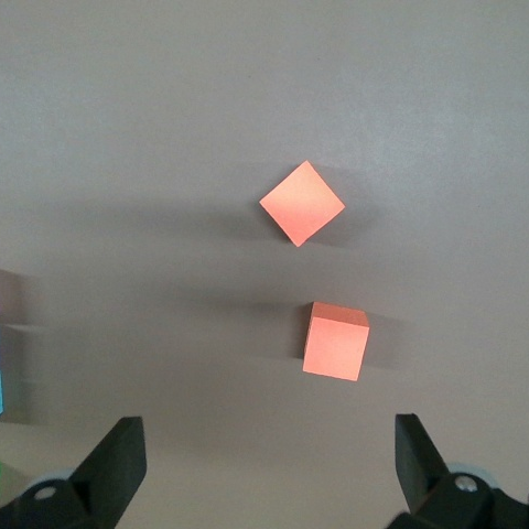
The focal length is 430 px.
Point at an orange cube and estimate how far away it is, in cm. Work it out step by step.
Pixel: (338, 330)
Opposite edges: (330, 376), (342, 308)
Span in the image = √((342 − 330)² + (376 − 308)²) = 69 px
Real span ≈ 7.5 cm
Depth = focal length × real span ÷ span in the image = 430 × 7.5 ÷ 69 = 46.7 cm
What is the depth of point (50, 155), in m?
0.478
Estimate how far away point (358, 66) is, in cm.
44.2
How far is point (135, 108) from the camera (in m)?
0.463
